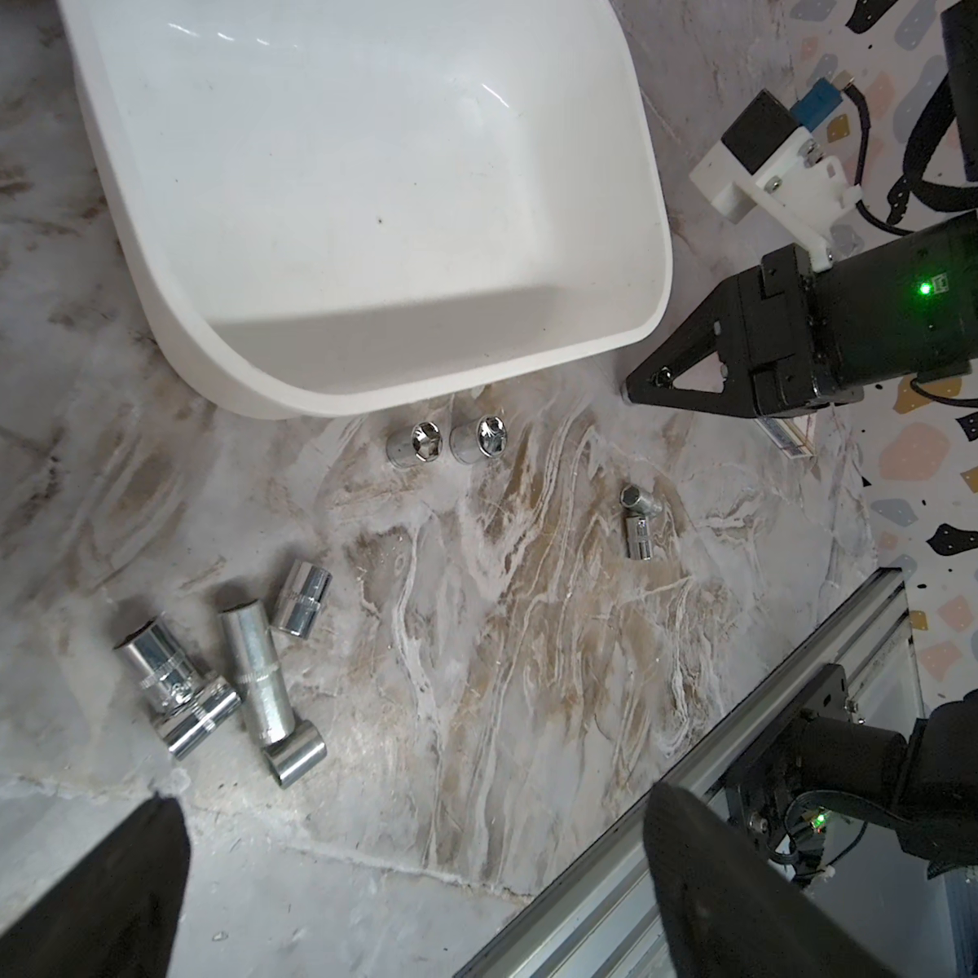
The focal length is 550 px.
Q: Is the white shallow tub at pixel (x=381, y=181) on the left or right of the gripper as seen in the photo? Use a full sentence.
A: To line up with the white shallow tub, the gripper must shift left.
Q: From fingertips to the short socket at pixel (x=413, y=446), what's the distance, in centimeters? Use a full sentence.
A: Measured from the fingertips, the short socket at pixel (x=413, y=446) is 16.2cm away.
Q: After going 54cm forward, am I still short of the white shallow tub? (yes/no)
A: no
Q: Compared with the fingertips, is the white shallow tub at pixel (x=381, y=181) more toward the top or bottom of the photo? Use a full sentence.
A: The white shallow tub at pixel (x=381, y=181) is closer to the top edge than the fingertips.
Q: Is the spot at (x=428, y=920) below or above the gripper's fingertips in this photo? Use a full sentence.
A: In the photo, the spot at (x=428, y=920) is below the gripper's fingertips.
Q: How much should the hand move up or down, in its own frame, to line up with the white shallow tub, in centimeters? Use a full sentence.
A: The TCP, moving up or down in the tool frame to center on the white shallow tub, needs to go 10.0cm up.
